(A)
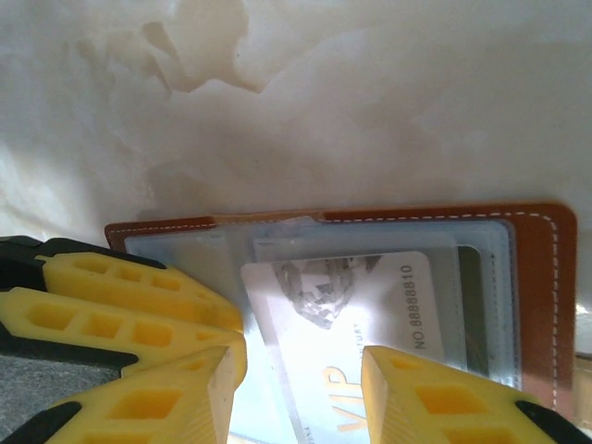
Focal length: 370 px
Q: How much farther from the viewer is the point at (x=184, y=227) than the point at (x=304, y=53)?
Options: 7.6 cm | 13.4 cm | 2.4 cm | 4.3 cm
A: 4.3 cm
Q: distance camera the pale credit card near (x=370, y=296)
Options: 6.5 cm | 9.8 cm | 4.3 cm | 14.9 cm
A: 9.8 cm
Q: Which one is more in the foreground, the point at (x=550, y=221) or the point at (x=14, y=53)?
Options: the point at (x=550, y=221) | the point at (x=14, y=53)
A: the point at (x=550, y=221)
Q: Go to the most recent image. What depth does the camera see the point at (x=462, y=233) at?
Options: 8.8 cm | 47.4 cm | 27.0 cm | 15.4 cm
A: 8.8 cm
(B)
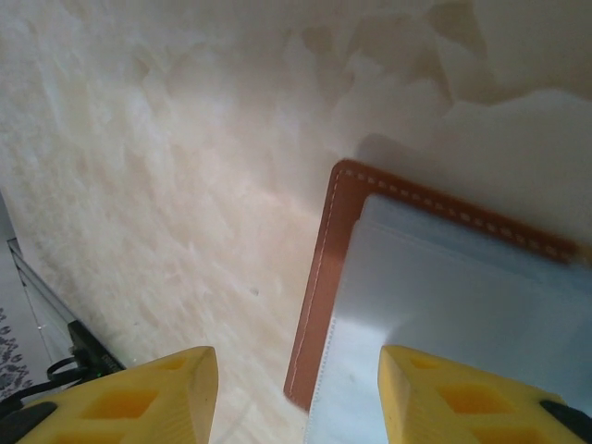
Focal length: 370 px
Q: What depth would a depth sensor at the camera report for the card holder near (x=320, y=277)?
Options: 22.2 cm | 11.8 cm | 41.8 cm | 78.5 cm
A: 11.8 cm
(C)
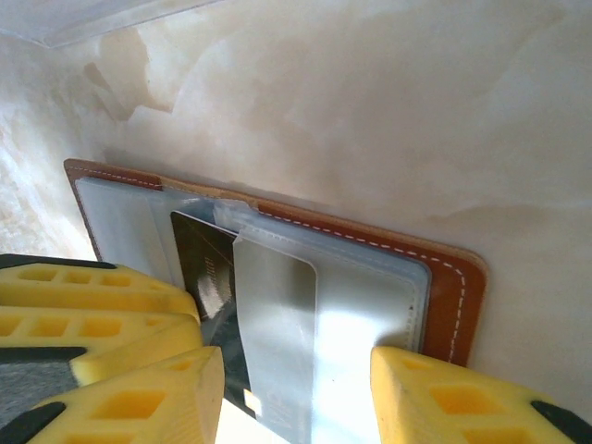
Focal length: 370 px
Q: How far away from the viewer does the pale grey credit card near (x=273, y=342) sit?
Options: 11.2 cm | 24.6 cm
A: 11.2 cm
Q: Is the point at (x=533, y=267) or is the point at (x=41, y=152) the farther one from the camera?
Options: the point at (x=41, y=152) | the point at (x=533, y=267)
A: the point at (x=41, y=152)
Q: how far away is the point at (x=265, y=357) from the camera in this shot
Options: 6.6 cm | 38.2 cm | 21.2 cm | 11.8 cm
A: 11.8 cm
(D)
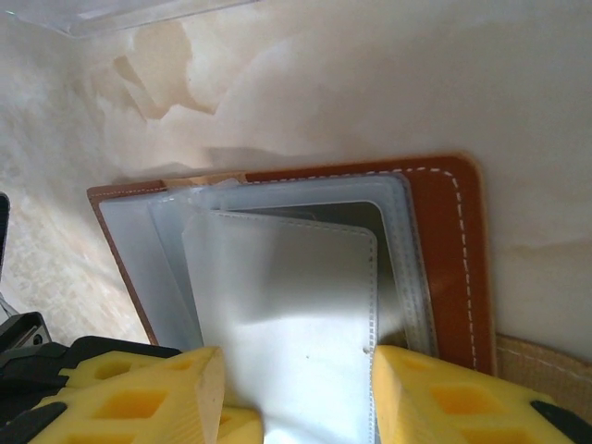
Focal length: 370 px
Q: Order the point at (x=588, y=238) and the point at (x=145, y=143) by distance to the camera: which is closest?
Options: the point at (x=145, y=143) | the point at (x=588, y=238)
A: the point at (x=588, y=238)
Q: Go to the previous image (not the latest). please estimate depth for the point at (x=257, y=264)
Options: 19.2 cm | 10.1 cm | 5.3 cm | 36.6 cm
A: 10.1 cm
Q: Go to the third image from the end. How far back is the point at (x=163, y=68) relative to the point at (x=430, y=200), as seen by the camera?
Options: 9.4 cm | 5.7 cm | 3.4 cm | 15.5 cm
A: 5.7 cm
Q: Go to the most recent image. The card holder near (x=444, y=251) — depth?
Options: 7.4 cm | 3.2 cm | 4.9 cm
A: 7.4 cm
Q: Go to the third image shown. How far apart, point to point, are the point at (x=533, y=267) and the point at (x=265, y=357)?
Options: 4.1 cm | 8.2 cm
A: 8.2 cm
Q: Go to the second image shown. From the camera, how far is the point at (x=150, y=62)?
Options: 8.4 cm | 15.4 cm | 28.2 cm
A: 15.4 cm
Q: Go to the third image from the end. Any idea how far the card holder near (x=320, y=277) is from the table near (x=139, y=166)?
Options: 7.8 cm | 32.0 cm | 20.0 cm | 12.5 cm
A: 12.5 cm
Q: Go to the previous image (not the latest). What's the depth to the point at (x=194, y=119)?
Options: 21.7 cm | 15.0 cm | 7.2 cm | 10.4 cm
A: 10.4 cm
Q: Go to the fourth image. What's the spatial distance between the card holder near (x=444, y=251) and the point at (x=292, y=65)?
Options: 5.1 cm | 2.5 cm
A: 5.1 cm
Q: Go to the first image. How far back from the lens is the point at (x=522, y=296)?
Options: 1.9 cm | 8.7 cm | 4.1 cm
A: 8.7 cm
